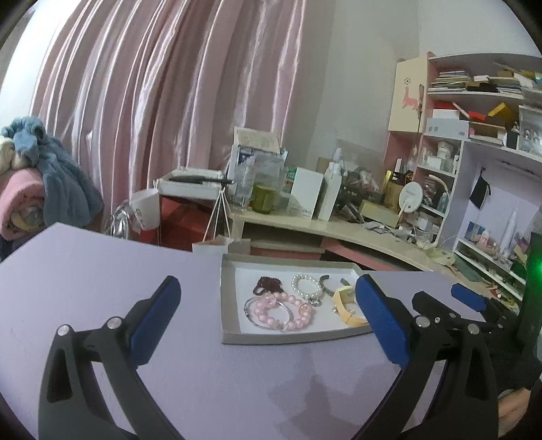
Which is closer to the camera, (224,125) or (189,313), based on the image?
(189,313)

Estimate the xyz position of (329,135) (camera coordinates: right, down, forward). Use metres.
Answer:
(0.326, -0.469, 1.085)

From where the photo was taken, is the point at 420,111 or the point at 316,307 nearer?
the point at 316,307

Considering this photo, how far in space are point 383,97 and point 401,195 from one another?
65.4 cm

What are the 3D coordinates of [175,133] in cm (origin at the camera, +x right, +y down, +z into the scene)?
(-45.7, -41.8, 89.1)

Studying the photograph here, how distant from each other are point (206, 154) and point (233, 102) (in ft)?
0.98

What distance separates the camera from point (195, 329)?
0.773ft

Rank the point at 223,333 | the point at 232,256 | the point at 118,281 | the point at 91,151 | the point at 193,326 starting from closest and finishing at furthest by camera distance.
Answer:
the point at 223,333, the point at 193,326, the point at 118,281, the point at 232,256, the point at 91,151

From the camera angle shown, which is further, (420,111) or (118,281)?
(420,111)

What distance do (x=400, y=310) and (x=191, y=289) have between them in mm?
305

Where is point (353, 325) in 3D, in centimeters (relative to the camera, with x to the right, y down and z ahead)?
(13.1, 16.7, 28.9)

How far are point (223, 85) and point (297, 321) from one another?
103.0 cm

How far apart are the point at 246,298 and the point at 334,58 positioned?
4.192ft

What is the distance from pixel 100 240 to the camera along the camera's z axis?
0.34m

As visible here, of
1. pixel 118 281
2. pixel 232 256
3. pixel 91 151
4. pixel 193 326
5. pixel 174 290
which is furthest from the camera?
pixel 91 151

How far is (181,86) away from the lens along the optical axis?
0.81 m

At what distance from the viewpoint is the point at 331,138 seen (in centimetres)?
109.3

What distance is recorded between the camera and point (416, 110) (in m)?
0.89

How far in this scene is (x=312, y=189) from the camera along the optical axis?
815 millimetres

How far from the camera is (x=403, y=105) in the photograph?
0.98 meters

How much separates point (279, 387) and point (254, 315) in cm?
12.0

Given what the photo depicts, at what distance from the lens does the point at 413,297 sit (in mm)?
150

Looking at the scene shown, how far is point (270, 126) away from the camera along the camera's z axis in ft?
3.26
